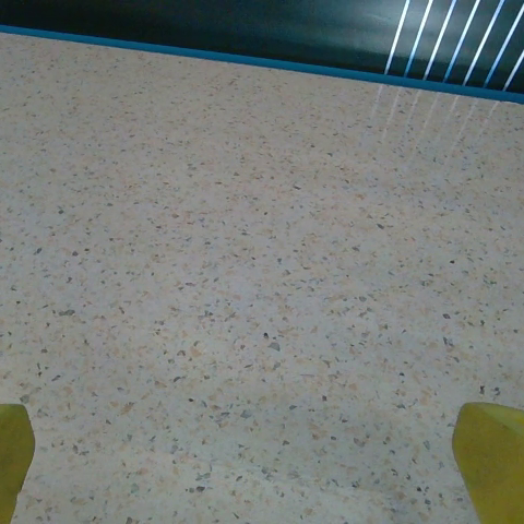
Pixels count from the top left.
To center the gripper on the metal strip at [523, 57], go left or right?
right

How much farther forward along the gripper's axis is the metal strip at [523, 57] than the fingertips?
34.9 centimeters

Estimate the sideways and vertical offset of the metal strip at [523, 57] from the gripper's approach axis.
right: 25.1 centimeters / up: 7.3 centimeters

